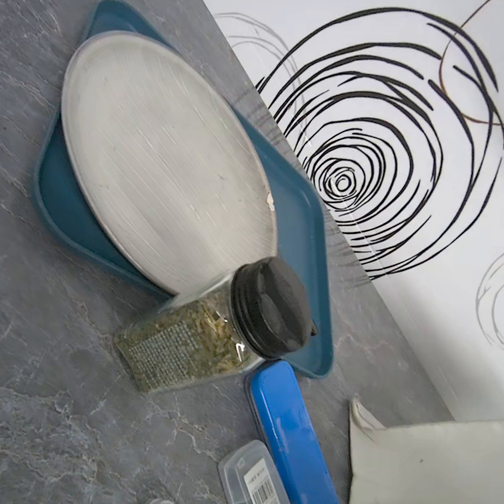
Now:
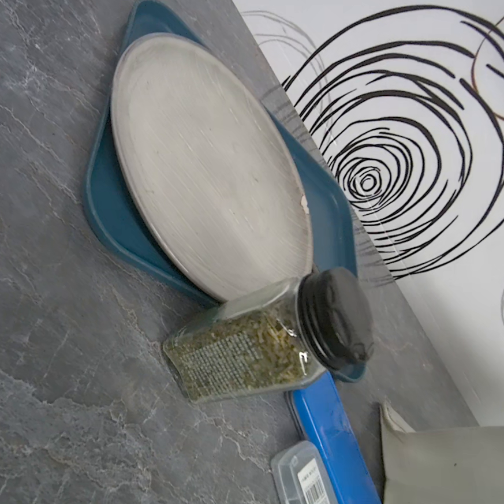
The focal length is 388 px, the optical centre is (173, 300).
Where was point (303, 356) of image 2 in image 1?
[240, 345]
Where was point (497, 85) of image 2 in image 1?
[464, 86]
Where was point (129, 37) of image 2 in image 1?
[86, 35]
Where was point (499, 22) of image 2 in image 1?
[464, 24]
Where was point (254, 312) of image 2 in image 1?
[193, 301]
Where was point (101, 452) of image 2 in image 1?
[43, 442]
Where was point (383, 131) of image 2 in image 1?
[356, 132]
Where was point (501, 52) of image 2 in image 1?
[467, 53]
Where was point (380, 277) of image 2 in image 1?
[355, 277]
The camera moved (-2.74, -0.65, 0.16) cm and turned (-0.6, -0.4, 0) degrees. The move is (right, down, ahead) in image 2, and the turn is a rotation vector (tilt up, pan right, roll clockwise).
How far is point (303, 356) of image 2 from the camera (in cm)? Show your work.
In image 1: (240, 345)
Lens distortion: small
With the camera's turn undone = (240, 345) rotated by (0.6, 0.4, 0) degrees = (243, 341)
Parallax in x = 243 - 303 = -60 px
Pixels from centre = 243 - 173 = 70 px
Depth = (focal length × move right - pixels from centre × move ahead) / parallax = (388 × (-2.74) - 70 × 0.16) / (-60) = (-1063.12 - 11.2) / (-60) = -1074.32 / (-60) = 17.9 cm
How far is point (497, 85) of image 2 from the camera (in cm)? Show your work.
In image 1: (464, 86)
Lens distortion: small, but non-square pixels can throw off triangulation
Depth ≈ 40.9 cm
